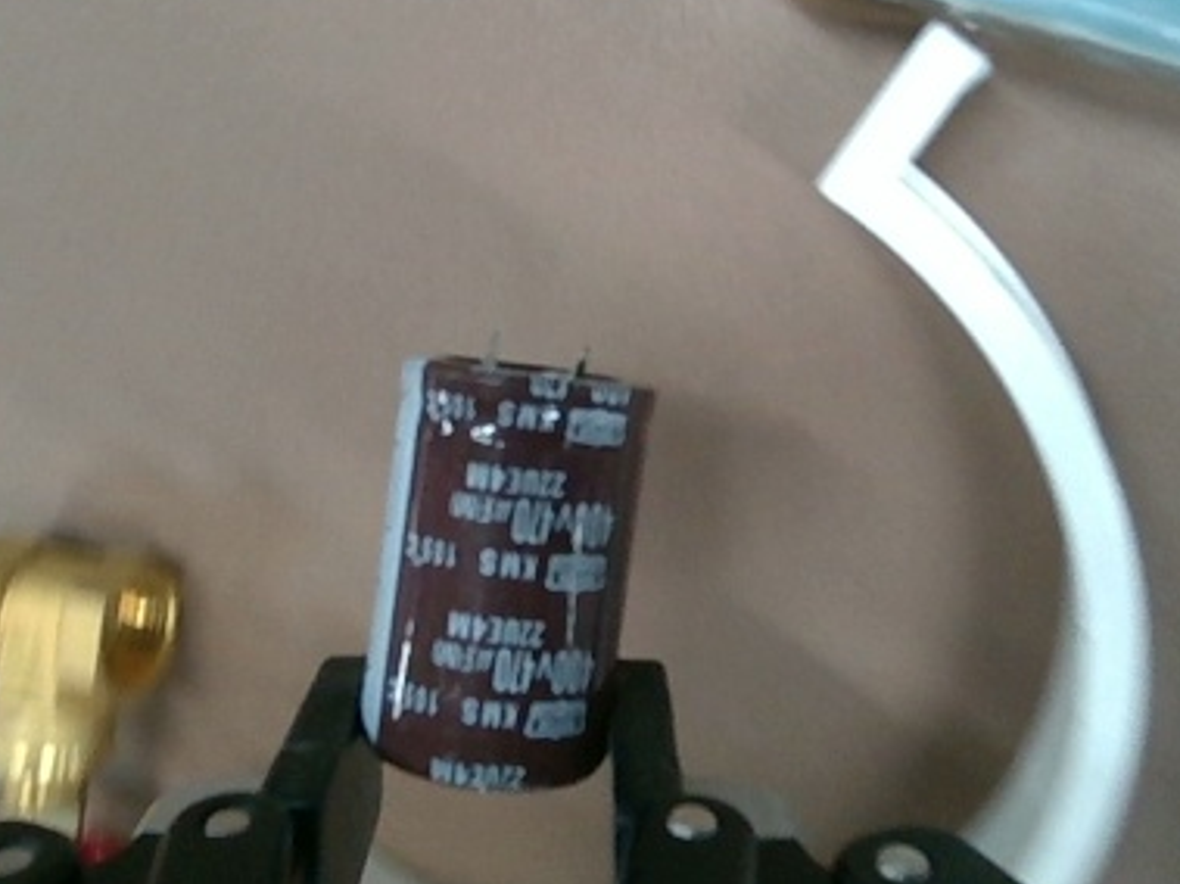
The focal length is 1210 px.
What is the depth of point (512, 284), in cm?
19.7
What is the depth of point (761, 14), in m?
0.179
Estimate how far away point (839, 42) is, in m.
0.176
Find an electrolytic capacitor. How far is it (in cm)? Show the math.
Pixel: (515, 456)
Opposite edges: (476, 789), (531, 369)
Size in pixels = sqrt((531 - 476)^2 + (789 - 369)^2) = 424 px
True size: about 4.7 cm
Depth = focal length * true size / size in pixels = 1210 * 4.7 / 424 = 13.4 cm
